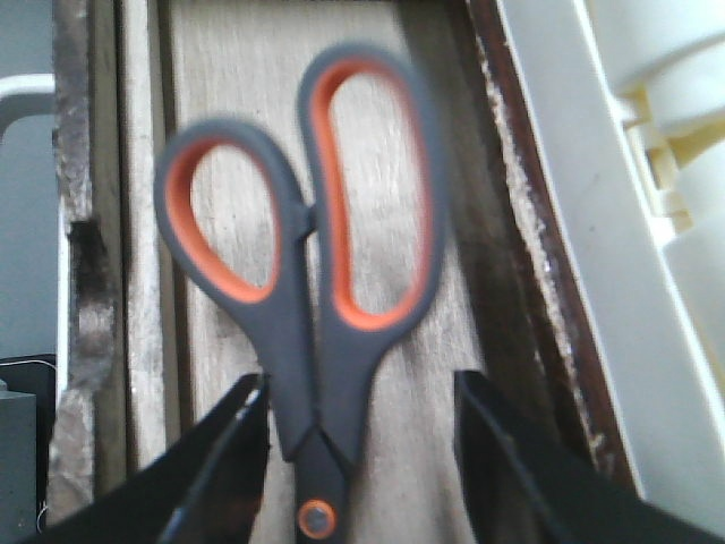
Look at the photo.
Which is the more faraway one, the scissors at x=297, y=341 or the drawer at x=244, y=79?
The drawer.

Tell me how far into the scene the surface at x=381, y=264 sits, measured from the camera.
22 centimeters.

how far the surface at x=276, y=348 from the surface at x=85, y=353
5 centimeters.

How far off is the surface at x=219, y=184 from whoever took this picture?
22 centimeters.

If I'm looking through this camera, how far away is the surface at x=172, y=404?
16 centimeters.

